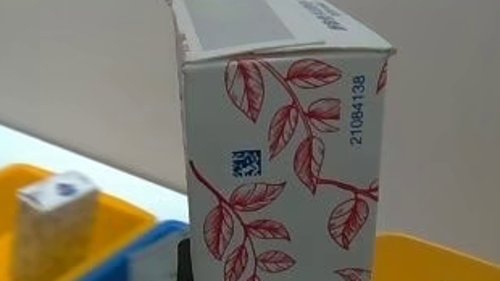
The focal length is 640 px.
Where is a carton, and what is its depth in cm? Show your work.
Location: (278, 220)
Opposite edges: (187, 194), (380, 176)
Apparent size = √((380 - 187)² + (194 - 176)²) = 194 px
Actual size ≈ 3.6 cm
Distance from the camera = focal length × actual size / apparent size = 640 × 3.6 / 194 = 11.9 cm
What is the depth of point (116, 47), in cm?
73.8
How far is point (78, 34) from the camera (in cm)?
75.8
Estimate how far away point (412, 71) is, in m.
0.581
